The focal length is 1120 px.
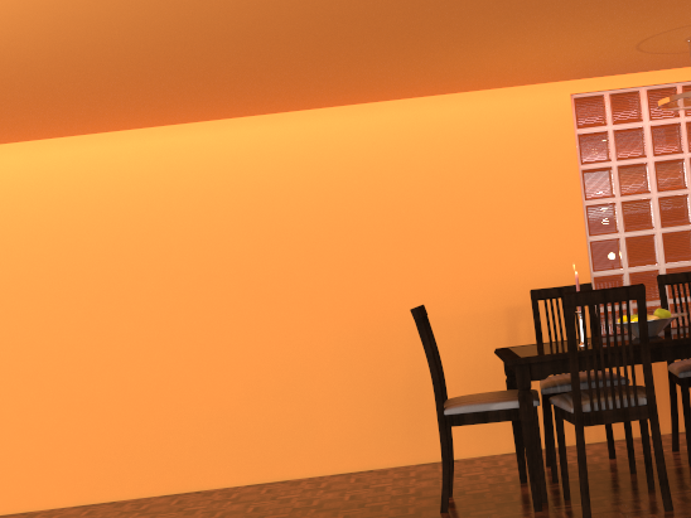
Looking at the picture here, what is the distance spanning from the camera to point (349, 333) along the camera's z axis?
216 inches

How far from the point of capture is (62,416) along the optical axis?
5568 millimetres

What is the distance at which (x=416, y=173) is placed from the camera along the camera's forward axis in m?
5.48

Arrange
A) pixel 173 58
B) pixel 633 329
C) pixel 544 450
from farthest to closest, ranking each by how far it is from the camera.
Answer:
pixel 544 450 > pixel 633 329 > pixel 173 58

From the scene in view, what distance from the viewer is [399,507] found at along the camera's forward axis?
176 inches

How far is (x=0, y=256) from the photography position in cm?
560

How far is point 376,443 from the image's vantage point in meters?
5.47

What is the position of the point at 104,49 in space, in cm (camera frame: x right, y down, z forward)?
(-73, -64, 357)

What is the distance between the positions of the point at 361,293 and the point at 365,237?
271 millimetres

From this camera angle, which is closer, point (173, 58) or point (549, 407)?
point (173, 58)

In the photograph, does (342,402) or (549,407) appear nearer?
(549,407)

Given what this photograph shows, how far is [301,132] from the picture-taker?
18.1 ft

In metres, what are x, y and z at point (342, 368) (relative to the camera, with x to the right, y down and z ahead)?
(-0.01, 0.54, 5.49)

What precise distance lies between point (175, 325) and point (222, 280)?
32 centimetres

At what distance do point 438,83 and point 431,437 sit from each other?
1.76 metres

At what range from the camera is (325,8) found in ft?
10.9

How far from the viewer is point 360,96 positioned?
16.0ft

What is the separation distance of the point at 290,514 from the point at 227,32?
2072 mm

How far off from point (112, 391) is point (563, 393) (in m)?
2.40

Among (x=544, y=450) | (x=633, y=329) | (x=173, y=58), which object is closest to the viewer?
(x=173, y=58)

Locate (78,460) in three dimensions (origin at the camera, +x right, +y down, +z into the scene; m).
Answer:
(-1.29, 0.99, 5.56)

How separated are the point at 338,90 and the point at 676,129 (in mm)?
1805

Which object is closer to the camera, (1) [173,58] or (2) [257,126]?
(1) [173,58]
